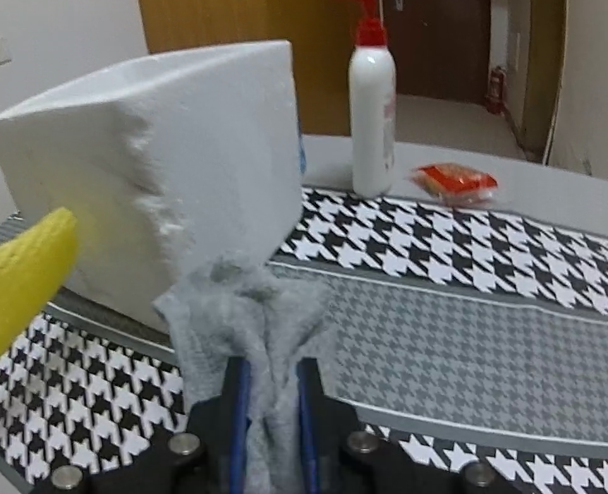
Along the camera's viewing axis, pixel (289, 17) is 1388 millimetres out.
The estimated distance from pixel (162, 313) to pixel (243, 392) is 63 millimetres.
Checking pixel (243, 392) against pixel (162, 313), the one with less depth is pixel (243, 392).
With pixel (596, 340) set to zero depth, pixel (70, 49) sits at 856 millimetres.
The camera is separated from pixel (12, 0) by 775 millimetres.
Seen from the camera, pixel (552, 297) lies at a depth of 252 millimetres.
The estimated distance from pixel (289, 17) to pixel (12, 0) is 1058 millimetres.
